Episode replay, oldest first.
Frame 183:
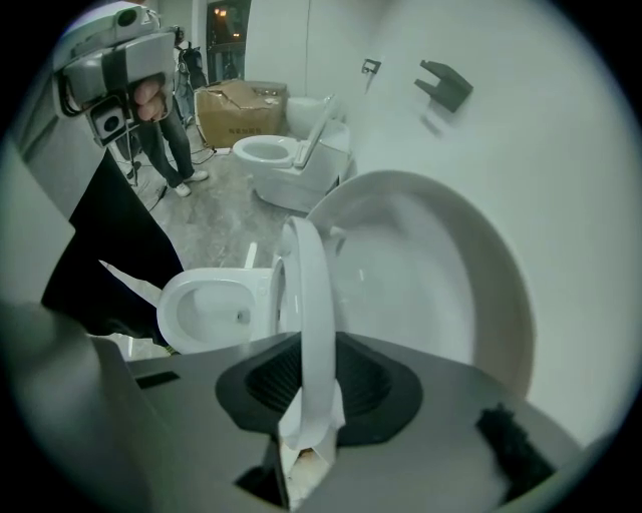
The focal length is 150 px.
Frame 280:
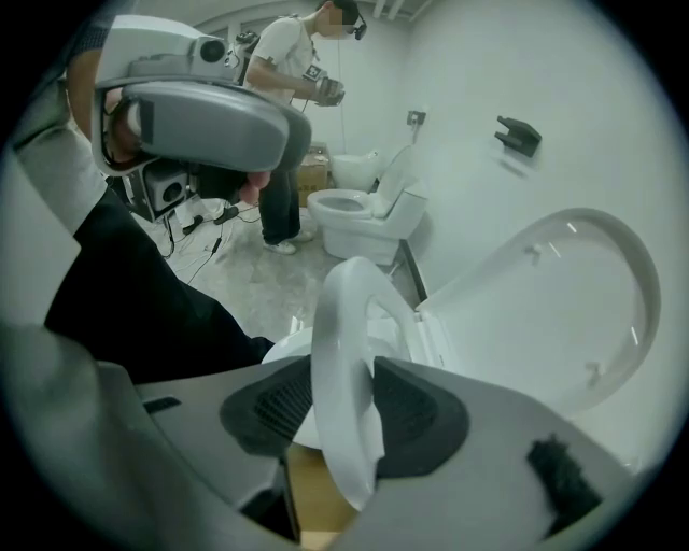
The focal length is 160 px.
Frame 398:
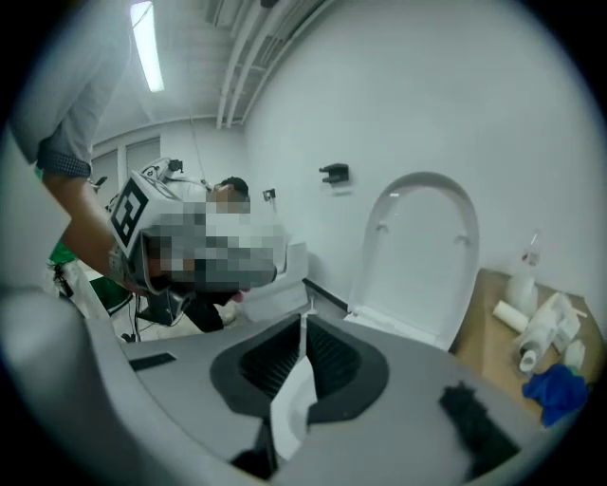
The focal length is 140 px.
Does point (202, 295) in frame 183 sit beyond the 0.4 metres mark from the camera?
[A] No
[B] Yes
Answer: B
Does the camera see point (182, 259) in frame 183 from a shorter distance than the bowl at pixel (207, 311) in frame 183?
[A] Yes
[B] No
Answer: B
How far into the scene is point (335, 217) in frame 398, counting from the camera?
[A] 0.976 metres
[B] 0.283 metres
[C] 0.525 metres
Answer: A
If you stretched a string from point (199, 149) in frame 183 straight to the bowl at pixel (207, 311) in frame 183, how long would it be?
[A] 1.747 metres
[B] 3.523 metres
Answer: A
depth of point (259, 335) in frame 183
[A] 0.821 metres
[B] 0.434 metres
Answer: B
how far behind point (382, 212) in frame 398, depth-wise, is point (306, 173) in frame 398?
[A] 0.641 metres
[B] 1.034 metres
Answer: A
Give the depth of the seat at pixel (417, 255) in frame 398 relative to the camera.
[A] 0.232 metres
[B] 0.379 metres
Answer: B
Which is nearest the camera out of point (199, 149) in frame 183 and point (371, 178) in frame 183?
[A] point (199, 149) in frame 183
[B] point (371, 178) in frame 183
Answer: B
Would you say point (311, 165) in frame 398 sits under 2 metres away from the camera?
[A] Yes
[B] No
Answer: A
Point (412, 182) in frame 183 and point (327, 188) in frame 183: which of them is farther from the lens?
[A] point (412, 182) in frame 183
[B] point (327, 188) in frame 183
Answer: B
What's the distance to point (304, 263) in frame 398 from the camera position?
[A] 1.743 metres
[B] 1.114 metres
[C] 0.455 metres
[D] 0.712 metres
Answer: B
